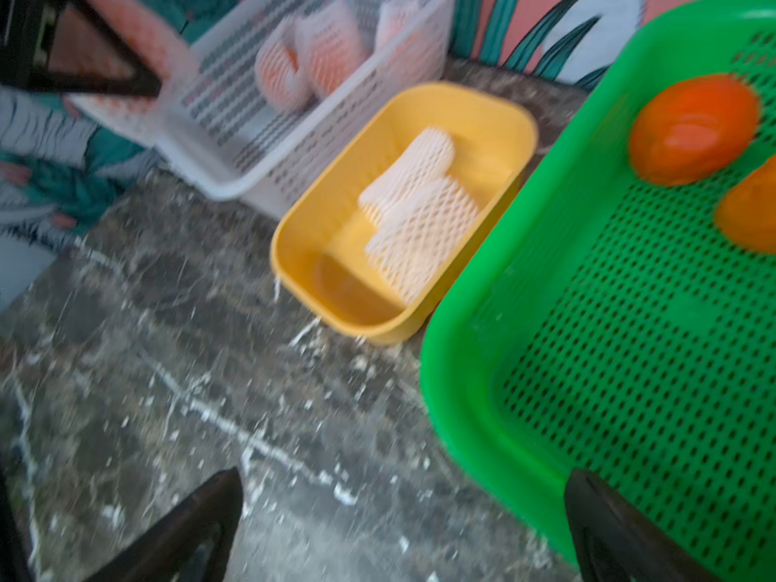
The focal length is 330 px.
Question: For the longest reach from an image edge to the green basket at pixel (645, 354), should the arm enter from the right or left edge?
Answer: left

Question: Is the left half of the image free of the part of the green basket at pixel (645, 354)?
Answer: yes

